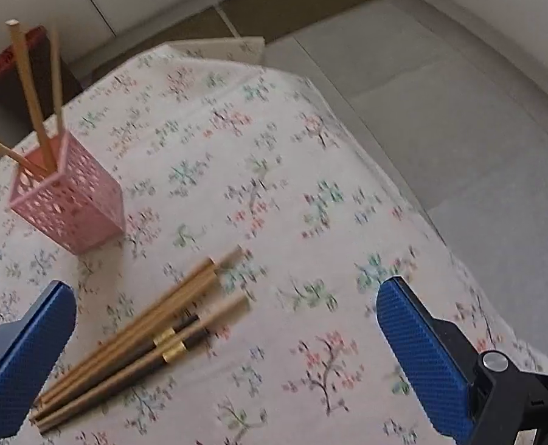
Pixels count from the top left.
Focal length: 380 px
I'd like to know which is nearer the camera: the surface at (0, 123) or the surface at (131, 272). surface at (131, 272)
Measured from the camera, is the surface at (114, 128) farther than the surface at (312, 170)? Yes
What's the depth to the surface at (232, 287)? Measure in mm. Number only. 292
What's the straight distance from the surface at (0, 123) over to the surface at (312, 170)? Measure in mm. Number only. 1055
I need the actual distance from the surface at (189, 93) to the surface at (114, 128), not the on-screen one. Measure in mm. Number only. 111
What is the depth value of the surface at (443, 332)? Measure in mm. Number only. 85
